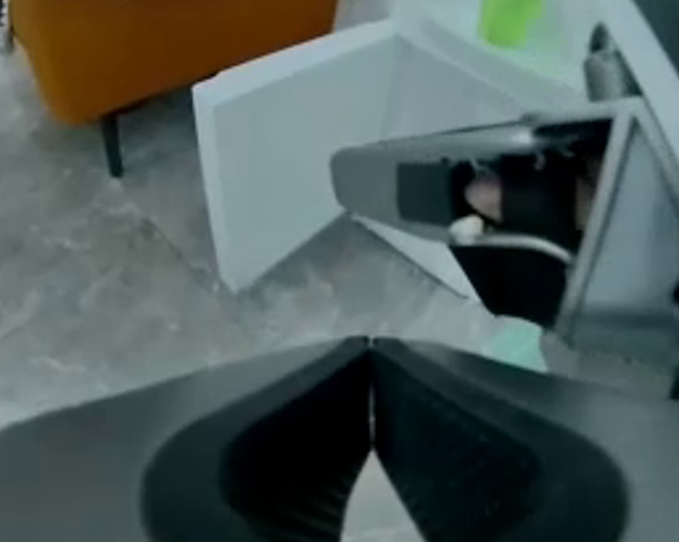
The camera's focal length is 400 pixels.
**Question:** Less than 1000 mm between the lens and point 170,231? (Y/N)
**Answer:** Y

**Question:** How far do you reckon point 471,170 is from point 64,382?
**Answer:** 659 mm

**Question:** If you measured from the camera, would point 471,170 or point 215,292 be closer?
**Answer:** point 471,170

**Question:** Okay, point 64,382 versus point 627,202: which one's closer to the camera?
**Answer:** point 627,202

